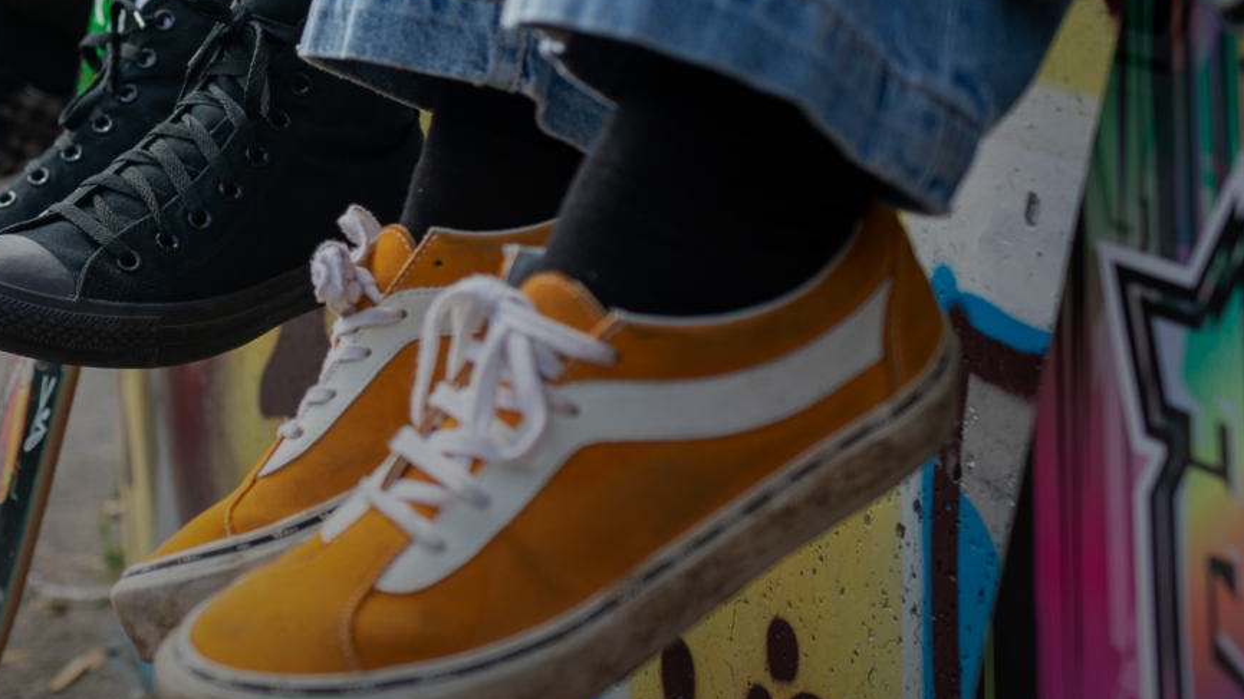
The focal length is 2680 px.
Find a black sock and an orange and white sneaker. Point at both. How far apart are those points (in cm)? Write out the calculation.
Black sock: pixel (704, 197), depth ~ 91.1 cm
Orange and white sneaker: pixel (558, 515), depth ~ 91.6 cm
Offset in the image plane ~ 12.0 cm
Depth offset = 91.6 - 91.1 = 0.5 cm
Distance = sqrt(offset in the image plane**2 + depth offset**2) = sqrt(12.0**2 + 0.5**2) = 12.0 cm
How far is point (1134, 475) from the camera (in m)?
0.88
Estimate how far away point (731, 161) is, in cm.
90.4
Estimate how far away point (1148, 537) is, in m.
0.87
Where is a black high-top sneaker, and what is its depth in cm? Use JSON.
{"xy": [193, 207], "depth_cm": 120.0}
